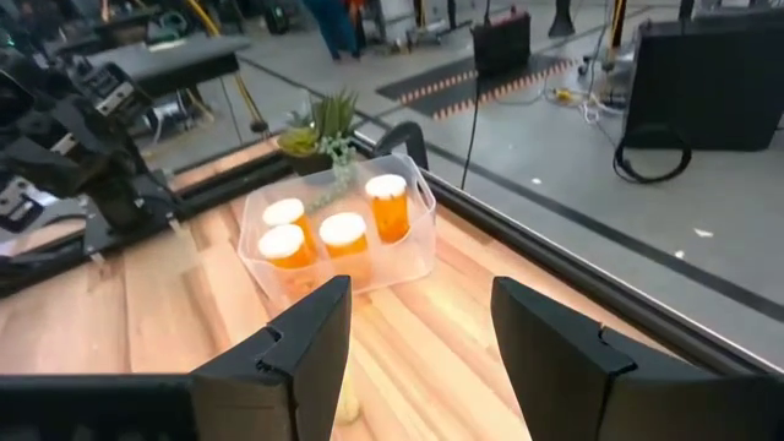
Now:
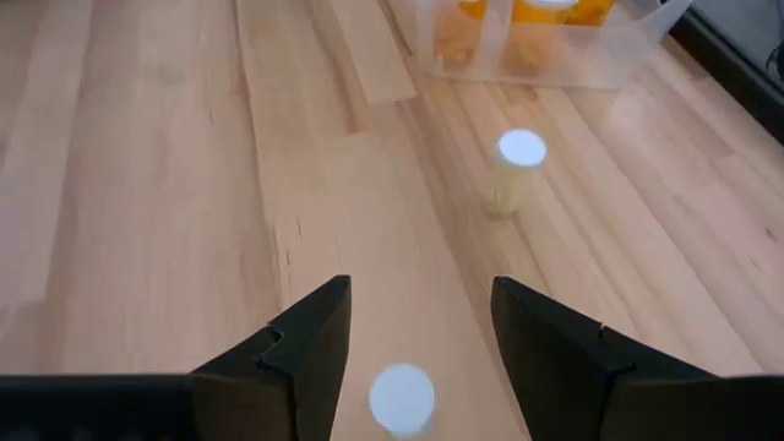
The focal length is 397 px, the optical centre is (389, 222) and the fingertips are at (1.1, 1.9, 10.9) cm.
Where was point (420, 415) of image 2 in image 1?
out of view
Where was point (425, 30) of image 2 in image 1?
[271, 279]
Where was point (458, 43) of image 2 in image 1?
[302, 279]
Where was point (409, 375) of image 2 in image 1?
out of view
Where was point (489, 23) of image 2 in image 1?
[318, 264]
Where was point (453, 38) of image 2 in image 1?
[296, 277]
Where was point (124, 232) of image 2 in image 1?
out of view
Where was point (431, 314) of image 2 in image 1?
out of view
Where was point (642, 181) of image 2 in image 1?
[459, 345]
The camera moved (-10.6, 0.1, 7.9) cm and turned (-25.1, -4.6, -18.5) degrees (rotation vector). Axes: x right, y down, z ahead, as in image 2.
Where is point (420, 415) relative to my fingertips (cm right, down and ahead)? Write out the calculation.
In image 1: out of view, so can't triangulate
Estimated depth ≈ 15.7 cm
Right of the camera = (x - centre x) × depth / focal length = (420 - 389) × 15.7 / 397 = 1.2 cm
Down from the camera = (y - centre y) × depth / focal length = (415 - 222) × 15.7 / 397 = 7.6 cm
Offset = (right, down, depth) - fingertips = (1.2, 7.6, 15.7) - (1.1, 1.9, 10.9) = (0.1, 5.7, 4.8) cm
Would the fingertips close on that exact spot? no
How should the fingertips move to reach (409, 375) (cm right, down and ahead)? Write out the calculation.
In image 1: out of view, so can't triangulate
Estimated depth ≈ 16.4 cm
Right of the camera = (x - centre x) × depth / focal length = (409 - 389) × 16.4 / 397 = 0.8 cm
Down from the camera = (y - centre y) × depth / focal length = (375 - 222) × 16.4 / 397 = 6.3 cm
Offset = (right, down, depth) - fingertips = (0.8, 6.3, 16.4) - (1.1, 1.9, 10.9) = (-0.3, 4.4, 5.5) cm
Would the fingertips close on that exact spot? no
